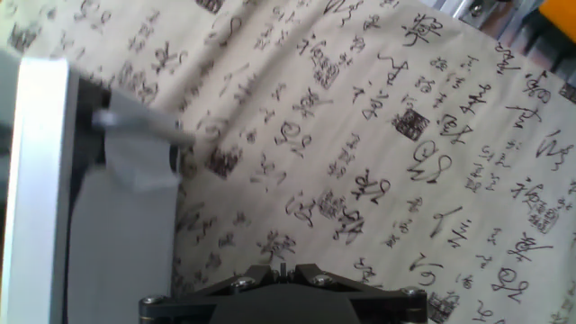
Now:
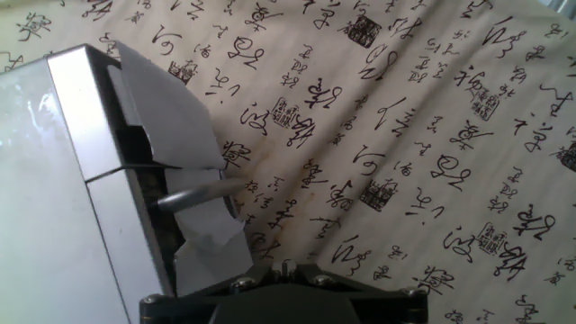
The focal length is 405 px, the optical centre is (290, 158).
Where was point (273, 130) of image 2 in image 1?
hidden
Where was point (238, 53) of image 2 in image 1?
[84, 15]
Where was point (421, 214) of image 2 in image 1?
[265, 181]
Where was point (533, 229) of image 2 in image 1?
[369, 194]
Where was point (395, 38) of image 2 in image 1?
[238, 4]
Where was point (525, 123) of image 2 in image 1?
[363, 91]
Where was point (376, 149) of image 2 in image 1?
[219, 116]
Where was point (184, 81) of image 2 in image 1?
[28, 43]
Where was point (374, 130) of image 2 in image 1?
[219, 96]
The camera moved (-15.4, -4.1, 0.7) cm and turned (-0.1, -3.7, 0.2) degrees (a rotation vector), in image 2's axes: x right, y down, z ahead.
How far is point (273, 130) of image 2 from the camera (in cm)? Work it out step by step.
Same point in image 1: hidden, so can't triangulate
Depth by eye ≈ 49.5 cm
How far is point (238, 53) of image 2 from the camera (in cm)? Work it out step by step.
Same point in image 1: (84, 15)
Lens distortion: small
Without the rotation = (84, 15) rotated by (0.1, 3.7, -0.2) degrees = (115, 19)
Disparity in x = 115 − 238 = -123 px
Pixels from centre = 115 − 290 = -175 px
Depth = (focal length × move right − pixels from centre × move ahead) / disparity = (405 × (-15.4) − (-175) × 0.7) / (-123) = (-6237 − (-122.5)) / (-123) = -6114.5 / (-123) = 49.7 cm
